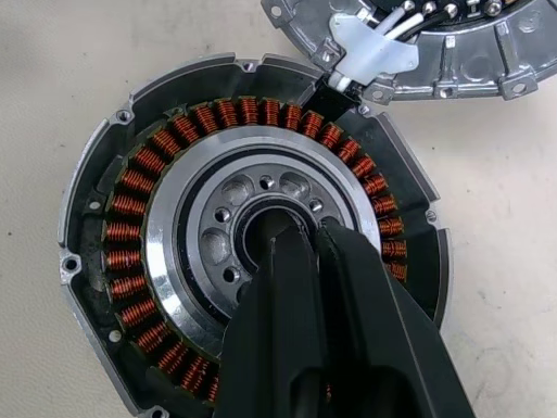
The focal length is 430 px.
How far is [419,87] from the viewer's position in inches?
4.37

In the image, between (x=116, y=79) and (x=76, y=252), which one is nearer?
(x=76, y=252)

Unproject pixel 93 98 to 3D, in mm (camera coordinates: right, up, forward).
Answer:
(-53, 32, 119)

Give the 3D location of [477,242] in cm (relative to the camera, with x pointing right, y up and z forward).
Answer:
(6.8, -1.1, 15.0)

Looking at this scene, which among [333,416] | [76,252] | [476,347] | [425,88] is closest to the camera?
[333,416]

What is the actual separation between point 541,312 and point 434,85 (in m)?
0.095

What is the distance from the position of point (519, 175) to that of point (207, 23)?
12.6cm

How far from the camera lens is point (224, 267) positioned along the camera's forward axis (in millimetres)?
97

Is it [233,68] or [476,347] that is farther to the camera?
[476,347]

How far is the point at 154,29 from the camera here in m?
0.130

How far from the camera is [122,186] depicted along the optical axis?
9.6cm

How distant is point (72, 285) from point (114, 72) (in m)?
0.068

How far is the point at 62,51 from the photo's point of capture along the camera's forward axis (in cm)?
11.9

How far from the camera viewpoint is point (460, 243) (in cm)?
14.8

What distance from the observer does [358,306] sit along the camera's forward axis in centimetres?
6.4

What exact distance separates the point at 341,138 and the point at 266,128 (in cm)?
2.4

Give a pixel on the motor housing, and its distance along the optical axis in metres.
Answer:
(136, 247), 0.095 metres

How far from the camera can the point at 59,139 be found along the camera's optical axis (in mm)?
113
